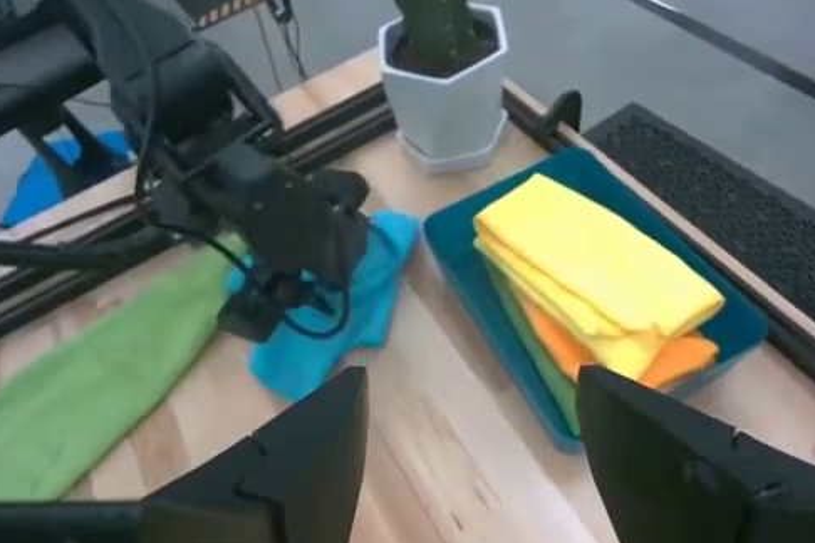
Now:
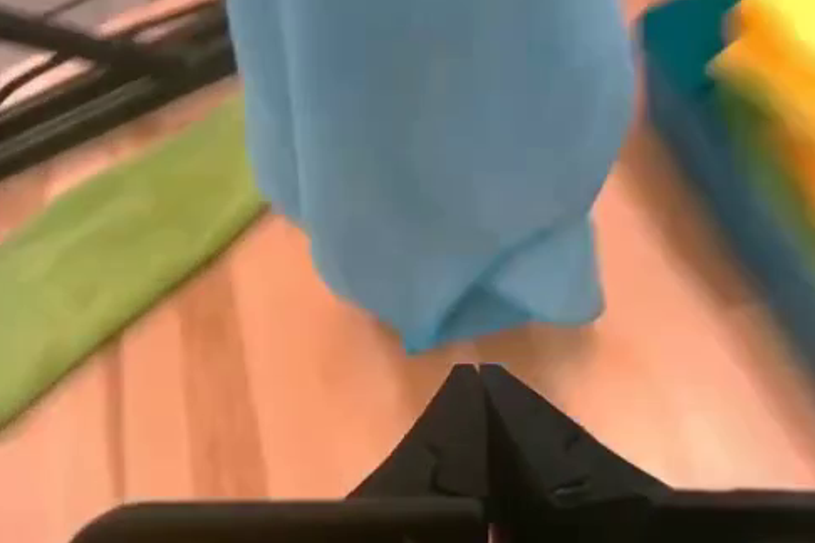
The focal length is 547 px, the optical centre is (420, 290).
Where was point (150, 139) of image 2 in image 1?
[90, 316]
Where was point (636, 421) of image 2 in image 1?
[453, 471]
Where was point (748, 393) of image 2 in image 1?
[514, 442]
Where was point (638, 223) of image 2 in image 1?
[445, 344]
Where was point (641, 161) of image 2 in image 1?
[444, 302]
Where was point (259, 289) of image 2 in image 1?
[195, 423]
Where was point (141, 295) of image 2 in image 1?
[102, 443]
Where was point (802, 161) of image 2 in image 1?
[523, 301]
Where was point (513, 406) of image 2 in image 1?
on the gripper
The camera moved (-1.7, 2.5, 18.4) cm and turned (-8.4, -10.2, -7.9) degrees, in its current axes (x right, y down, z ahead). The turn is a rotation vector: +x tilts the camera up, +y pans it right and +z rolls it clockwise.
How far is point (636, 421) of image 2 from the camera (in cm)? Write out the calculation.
In image 1: (453, 471)
Lens distortion: small
With the camera's turn undone = (453, 471) rotated by (8.4, 10.2, 7.9) degrees = (530, 398)
Parallax in x = 530 - 636 = -106 px
Pixels from centre = 530 - 420 = 110 px
Depth = (focal length * move right - pixels from centre * move ahead) / parallax = (547 * (-1.7) - 110 * 18.4) / (-106) = (-929.9 - 2024) / (-106) = -2953.9 / (-106) = 27.9 cm
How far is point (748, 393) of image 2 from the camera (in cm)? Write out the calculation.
In image 1: (514, 442)
Lens distortion: small
With the camera's turn undone = (514, 442) rotated by (8.4, 10.2, 7.9) degrees = (597, 381)
Parallax in x = 597 - 748 = -151 px
Pixels from centre = 597 - 420 = 177 px
Depth = (focal length * move right - pixels from centre * move ahead) / parallax = (547 * (-1.7) - 177 * 18.4) / (-151) = (-929.9 - 3256.8) / (-151) = -4186.7 / (-151) = 27.7 cm
